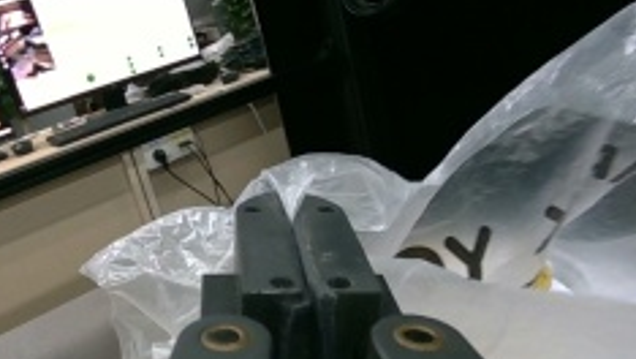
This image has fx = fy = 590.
What distance separates pixel (327, 216) from pixel (292, 150), in meters?
Answer: 1.5 meters.
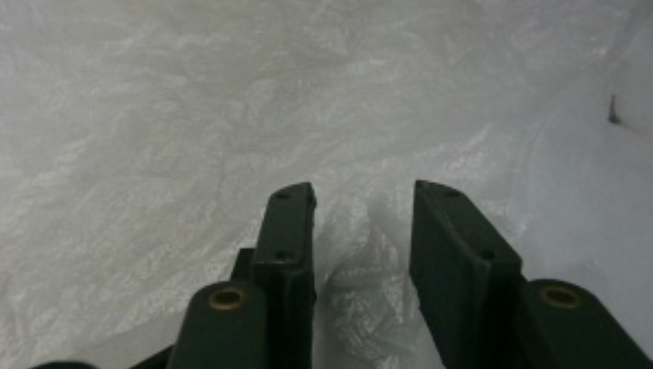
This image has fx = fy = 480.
What distance separates pixel (621, 251) from pixel (196, 108), in meters?
Answer: 0.1 meters.
